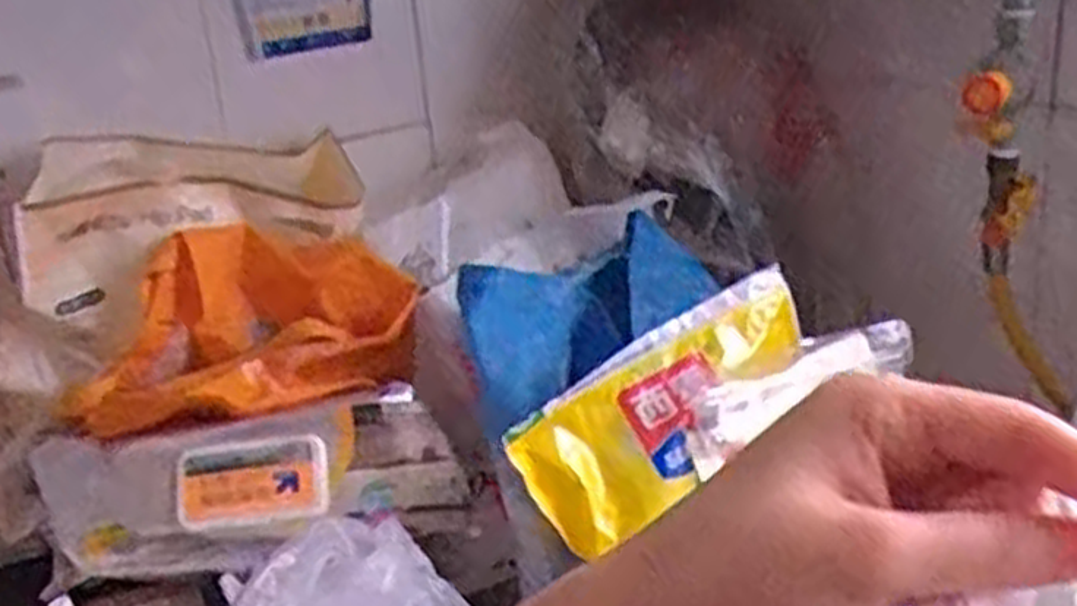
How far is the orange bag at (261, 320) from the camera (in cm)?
77.4
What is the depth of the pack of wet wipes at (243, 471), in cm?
77.4
